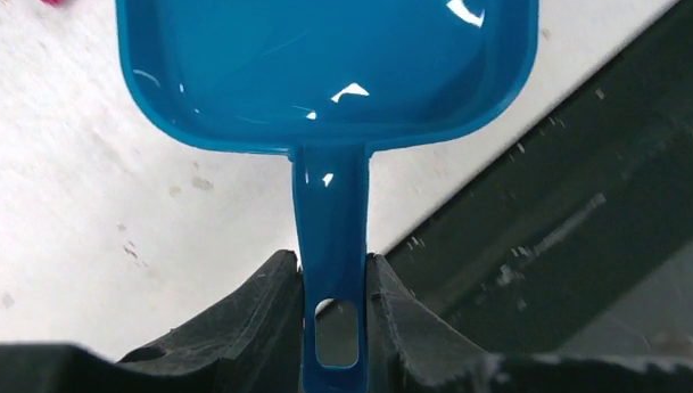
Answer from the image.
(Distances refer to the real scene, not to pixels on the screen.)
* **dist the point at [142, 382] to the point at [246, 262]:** 273mm.
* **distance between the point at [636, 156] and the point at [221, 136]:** 279mm.
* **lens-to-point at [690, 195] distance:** 321mm.
